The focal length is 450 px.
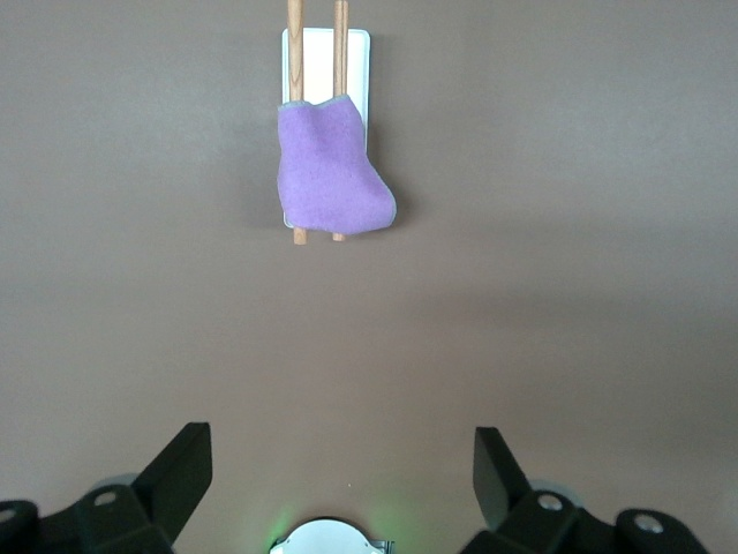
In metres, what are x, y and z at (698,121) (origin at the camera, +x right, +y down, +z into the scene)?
(0.414, -0.204, 0.564)

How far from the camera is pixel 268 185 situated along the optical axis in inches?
23.16

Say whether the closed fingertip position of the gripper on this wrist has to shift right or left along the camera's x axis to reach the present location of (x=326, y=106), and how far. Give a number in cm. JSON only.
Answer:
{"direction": "left", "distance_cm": 3.6}

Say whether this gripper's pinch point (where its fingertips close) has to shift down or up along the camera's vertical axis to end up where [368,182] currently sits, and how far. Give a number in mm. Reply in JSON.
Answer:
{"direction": "up", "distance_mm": 167}

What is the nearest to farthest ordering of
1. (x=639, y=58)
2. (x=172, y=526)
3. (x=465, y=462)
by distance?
(x=172, y=526) < (x=639, y=58) < (x=465, y=462)

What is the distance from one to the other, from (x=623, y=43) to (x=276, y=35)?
0.425 metres

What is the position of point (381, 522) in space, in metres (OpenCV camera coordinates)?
(0.014, 0.388, 0.717)

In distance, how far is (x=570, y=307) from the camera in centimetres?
62.6

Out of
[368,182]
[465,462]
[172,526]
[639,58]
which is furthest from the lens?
[465,462]

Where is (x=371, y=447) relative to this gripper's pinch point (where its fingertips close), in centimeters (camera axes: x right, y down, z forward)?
(0.9, 19.1, 51.9)

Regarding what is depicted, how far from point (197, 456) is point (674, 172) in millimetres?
659

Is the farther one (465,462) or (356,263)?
(465,462)

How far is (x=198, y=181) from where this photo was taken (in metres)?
0.588

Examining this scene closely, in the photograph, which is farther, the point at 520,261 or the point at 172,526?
the point at 520,261

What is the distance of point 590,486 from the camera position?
69.8 cm

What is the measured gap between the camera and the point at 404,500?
0.706 metres

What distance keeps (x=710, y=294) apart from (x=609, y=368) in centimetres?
17.0

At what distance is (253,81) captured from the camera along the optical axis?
55.7cm

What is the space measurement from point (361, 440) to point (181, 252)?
380 millimetres

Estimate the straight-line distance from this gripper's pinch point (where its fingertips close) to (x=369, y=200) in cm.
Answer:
34.9

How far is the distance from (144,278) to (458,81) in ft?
1.624

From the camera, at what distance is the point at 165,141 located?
57.6cm

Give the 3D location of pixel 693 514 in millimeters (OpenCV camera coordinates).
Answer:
(513, 371, 710)

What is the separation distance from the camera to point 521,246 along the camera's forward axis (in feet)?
1.985

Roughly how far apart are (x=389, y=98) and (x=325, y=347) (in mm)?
347

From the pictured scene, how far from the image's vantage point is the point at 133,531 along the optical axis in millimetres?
92
